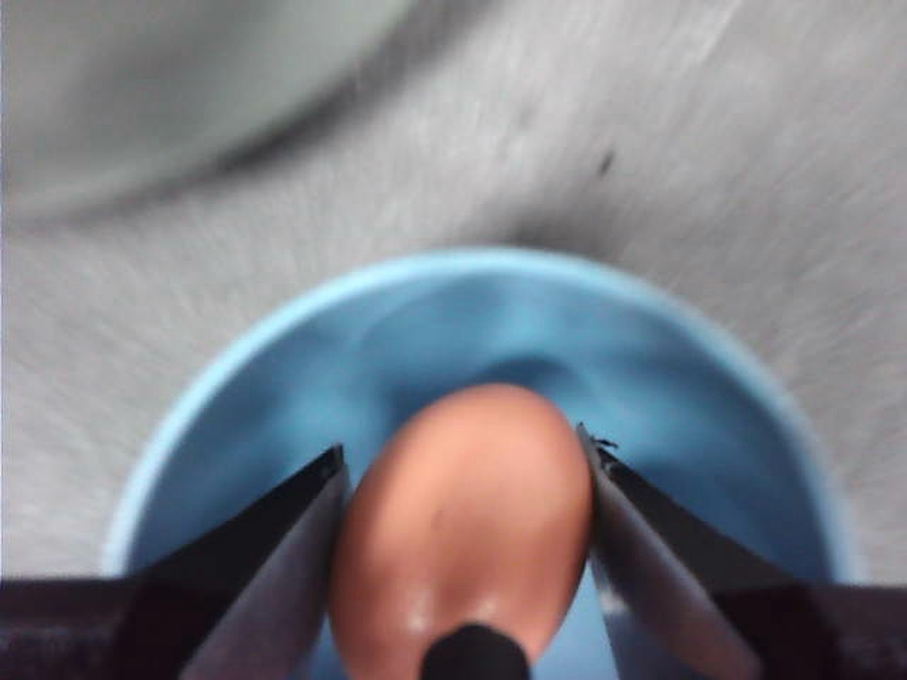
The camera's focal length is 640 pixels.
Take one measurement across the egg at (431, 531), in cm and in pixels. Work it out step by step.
Physical size: about 4.2 cm
Endpoints: (340, 531), (588, 531)
Apparent size = 588 - 340 = 248 px
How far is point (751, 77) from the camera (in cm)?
17.4
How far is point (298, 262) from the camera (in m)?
0.159
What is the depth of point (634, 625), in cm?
10.3
